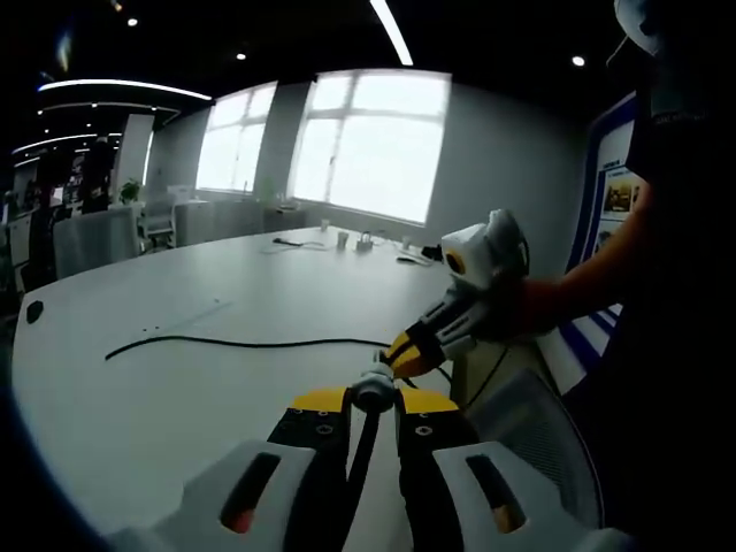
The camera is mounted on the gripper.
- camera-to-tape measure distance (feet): tape measure not visible
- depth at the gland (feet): 0.3
